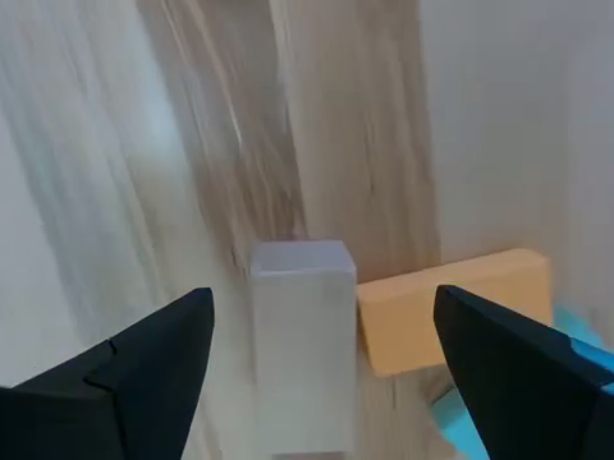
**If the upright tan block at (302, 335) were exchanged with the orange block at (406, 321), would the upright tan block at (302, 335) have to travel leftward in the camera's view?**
No

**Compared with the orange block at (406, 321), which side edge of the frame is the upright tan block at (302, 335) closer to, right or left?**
Left

